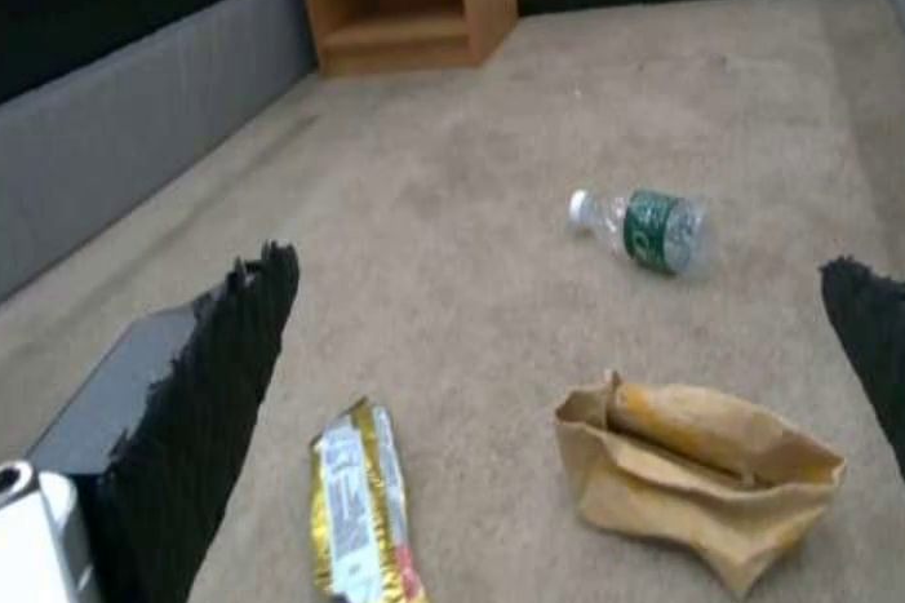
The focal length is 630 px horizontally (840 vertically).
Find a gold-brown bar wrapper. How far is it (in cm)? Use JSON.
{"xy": [364, 523], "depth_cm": 46.8}
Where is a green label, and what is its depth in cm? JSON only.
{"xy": [646, 229], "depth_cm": 67.0}
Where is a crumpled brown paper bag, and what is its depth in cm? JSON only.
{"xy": [692, 465], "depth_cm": 44.0}
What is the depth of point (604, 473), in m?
0.456
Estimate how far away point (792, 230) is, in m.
0.714
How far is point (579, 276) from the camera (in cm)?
71.3
